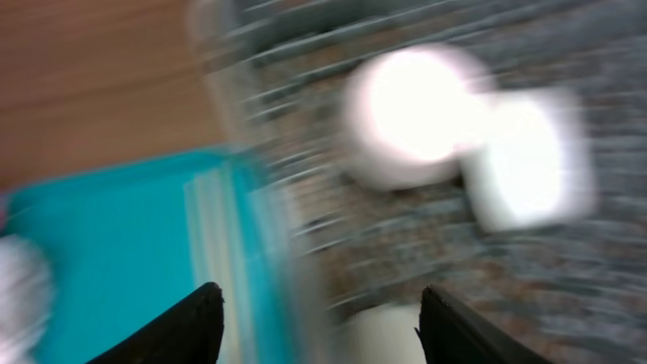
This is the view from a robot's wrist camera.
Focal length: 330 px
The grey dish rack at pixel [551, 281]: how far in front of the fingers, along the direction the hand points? about 157 mm
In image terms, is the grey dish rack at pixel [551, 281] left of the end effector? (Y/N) N
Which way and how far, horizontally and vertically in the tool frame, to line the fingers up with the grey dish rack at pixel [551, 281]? right: 205 mm / down: 131 mm
